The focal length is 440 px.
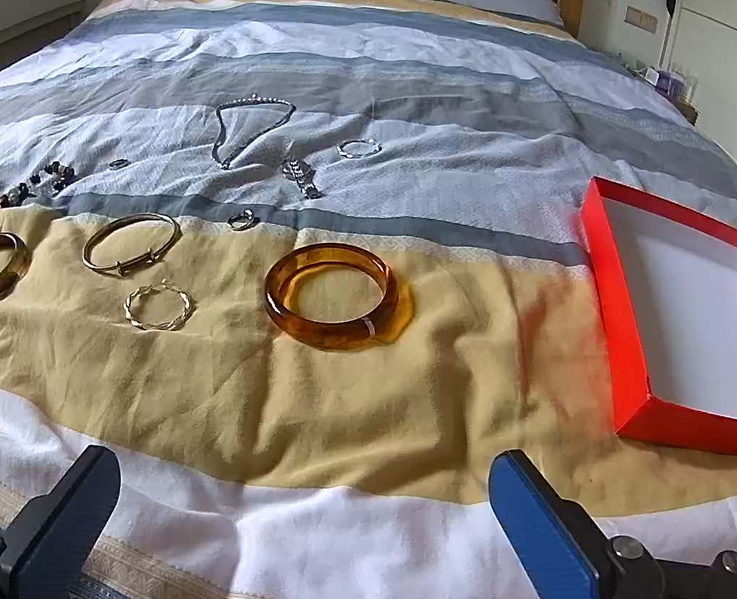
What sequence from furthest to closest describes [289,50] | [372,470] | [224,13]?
1. [224,13]
2. [289,50]
3. [372,470]

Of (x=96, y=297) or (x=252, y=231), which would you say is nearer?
(x=96, y=297)

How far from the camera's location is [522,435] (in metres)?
0.200

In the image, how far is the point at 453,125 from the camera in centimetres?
43.7

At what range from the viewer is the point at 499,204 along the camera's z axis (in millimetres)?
337

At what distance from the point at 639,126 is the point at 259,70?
57.4 cm

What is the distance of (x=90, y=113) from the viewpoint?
441mm

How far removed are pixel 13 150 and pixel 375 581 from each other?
54.5 centimetres

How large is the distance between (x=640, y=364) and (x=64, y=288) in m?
0.332

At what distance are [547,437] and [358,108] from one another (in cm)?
39.0

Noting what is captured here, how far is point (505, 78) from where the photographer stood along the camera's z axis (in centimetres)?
60.8

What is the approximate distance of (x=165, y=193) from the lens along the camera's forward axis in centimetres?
31.2

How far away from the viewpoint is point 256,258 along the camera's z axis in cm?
27.3

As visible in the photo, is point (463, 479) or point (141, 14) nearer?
point (463, 479)

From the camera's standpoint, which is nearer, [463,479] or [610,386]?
[463,479]

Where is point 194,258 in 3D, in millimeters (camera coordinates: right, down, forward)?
(-110, -27, 268)

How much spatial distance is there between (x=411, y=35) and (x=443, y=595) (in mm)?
926

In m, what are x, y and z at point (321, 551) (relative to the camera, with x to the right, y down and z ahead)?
(-0.016, 0.097, 0.150)

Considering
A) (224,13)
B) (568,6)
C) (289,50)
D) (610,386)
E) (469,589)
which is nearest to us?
(469,589)

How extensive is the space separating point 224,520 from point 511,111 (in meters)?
0.514

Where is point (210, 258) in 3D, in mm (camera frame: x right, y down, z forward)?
(-100, -27, 271)

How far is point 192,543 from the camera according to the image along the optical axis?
0.480 feet

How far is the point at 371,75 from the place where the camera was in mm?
556
